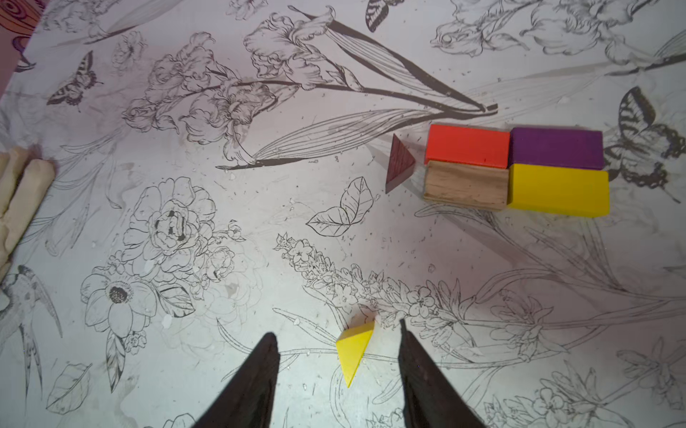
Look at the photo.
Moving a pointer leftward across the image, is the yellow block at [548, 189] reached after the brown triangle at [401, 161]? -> no
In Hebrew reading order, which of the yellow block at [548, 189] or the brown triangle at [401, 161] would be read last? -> the brown triangle
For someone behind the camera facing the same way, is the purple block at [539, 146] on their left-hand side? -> no
